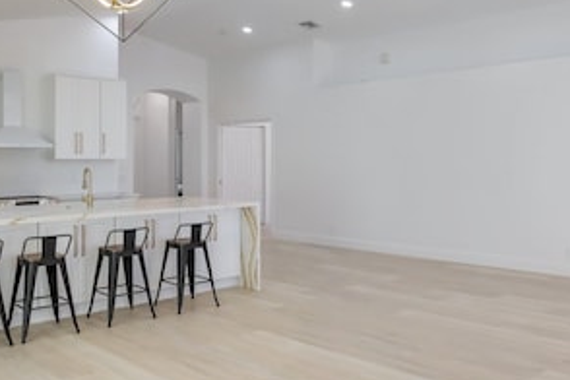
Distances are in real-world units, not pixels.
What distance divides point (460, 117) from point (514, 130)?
728 mm

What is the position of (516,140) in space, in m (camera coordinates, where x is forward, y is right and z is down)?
(7.25, 2.69, -0.58)

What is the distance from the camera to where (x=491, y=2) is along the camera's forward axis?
24.5 feet

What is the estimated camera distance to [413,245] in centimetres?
837

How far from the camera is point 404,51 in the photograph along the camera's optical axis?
882cm

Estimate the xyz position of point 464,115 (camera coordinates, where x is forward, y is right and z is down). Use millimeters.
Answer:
(7711, 2216, -925)

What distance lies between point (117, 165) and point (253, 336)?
175 inches

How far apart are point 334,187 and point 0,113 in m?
4.58

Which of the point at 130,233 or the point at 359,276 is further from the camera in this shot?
the point at 359,276

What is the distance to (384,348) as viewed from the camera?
4.36 metres

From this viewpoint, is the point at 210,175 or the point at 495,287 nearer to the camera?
the point at 495,287

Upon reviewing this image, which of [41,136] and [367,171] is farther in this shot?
[367,171]

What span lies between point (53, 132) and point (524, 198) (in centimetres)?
558

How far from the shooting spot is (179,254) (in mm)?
5323

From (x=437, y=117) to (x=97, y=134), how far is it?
14.0 ft

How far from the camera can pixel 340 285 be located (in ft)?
21.4

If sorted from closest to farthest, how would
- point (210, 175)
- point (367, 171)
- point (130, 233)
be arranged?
point (130, 233)
point (367, 171)
point (210, 175)

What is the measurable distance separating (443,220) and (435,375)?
174 inches

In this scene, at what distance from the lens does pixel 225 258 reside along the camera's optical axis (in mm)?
6274

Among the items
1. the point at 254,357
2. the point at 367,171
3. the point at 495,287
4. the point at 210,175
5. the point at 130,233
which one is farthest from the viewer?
the point at 210,175

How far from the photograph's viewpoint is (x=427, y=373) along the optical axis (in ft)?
12.6

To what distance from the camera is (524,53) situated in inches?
298

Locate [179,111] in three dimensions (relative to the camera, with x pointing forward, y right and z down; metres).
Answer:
(12.86, -2.14, -1.61)
